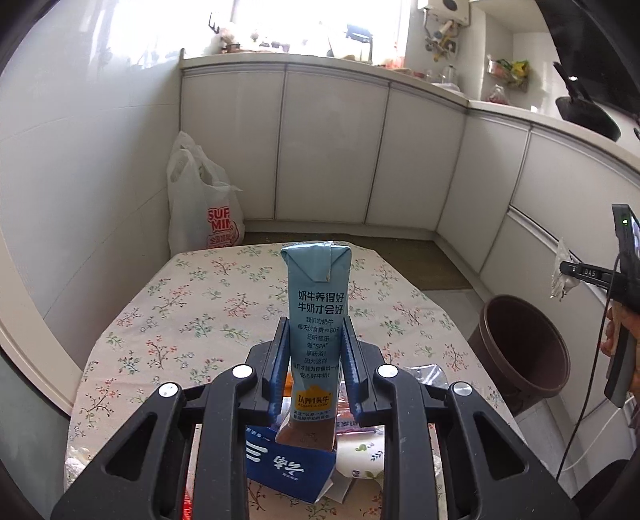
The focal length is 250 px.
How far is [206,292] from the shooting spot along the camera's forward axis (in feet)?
1.29

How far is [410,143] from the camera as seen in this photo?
891 mm

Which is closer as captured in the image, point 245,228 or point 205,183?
point 205,183

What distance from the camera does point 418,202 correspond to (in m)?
1.06

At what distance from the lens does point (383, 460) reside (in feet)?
0.52

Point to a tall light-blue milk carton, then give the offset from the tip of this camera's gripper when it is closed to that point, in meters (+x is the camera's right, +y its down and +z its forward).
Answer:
(316, 320), offset (0.001, -0.011, -0.029)

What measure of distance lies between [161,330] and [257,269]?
21.4cm

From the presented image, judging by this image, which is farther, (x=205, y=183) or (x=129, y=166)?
(x=205, y=183)

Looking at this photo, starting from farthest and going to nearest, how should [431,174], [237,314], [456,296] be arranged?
[431,174] > [456,296] > [237,314]

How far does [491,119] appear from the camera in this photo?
2.211 ft

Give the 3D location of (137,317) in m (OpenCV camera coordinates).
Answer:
(-0.292, 0.087, 0.320)

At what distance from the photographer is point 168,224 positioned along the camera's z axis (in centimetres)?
77.3

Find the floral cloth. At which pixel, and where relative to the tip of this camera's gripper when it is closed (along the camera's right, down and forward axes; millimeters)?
[192,312], offset (-195, 42, 222)

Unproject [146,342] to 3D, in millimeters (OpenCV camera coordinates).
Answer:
(-249, 115, 286)

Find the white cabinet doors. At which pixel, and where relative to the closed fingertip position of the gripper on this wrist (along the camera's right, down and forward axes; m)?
(328,144), offset (0.051, -0.499, 0.743)

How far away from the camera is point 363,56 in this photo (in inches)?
37.62

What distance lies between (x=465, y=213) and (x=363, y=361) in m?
1.09

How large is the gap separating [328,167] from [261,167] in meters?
0.27

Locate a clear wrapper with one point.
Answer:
[428, 374]

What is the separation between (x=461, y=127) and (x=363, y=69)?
0.52 meters

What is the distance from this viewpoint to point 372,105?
0.79 metres
